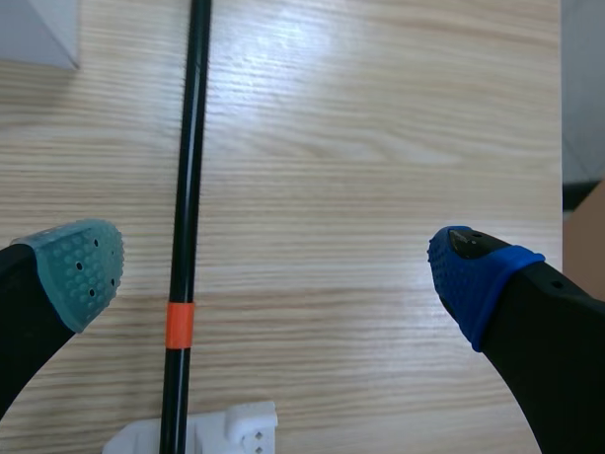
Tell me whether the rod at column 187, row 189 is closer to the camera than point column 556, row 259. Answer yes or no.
yes
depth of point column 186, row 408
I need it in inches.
7.1 inches
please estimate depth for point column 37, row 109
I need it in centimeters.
19.0 centimeters
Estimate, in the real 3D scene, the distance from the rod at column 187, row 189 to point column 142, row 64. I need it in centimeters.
7.3 centimeters
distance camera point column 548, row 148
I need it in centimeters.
27.1 centimeters
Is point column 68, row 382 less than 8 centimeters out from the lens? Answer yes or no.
no
